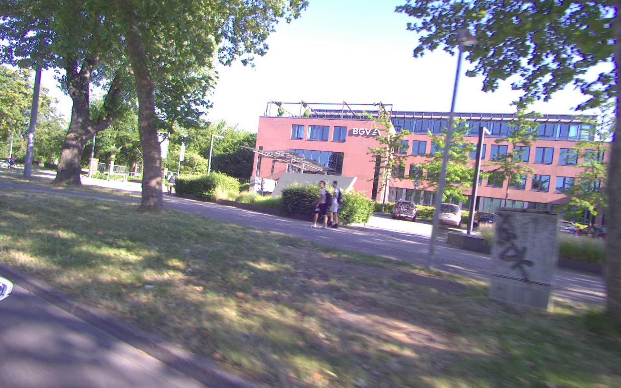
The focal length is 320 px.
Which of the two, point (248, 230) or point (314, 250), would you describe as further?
point (248, 230)

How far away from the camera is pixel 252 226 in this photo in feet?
33.6

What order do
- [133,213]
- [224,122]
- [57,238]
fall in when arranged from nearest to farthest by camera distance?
1. [57,238]
2. [133,213]
3. [224,122]

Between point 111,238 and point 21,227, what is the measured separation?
7.66ft

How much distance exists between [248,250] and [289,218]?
8.81m

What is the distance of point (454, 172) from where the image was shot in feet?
91.3

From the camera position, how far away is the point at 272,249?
23.1 ft

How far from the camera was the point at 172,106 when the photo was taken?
10226mm

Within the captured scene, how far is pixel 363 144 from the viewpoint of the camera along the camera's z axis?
1846 inches

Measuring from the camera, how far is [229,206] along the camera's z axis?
1847cm

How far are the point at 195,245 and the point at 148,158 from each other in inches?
186

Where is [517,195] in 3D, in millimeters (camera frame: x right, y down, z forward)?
(29461, -933, 45710)

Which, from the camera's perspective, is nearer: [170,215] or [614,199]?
[614,199]

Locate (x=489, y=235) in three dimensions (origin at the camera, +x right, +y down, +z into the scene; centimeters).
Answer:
(579, 103, 1041)

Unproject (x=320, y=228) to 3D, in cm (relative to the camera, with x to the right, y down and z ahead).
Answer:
(32, 96, 1236)

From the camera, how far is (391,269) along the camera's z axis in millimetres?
6213

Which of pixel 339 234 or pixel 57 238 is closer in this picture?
pixel 57 238

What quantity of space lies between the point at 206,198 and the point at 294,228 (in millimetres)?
10029

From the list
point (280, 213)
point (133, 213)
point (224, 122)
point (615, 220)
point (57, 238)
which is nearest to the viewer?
point (615, 220)

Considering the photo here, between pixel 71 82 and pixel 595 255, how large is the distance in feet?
77.0

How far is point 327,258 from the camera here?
22.7 ft

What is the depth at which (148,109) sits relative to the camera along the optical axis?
9.97 metres

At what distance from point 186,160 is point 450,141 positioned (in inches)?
1589
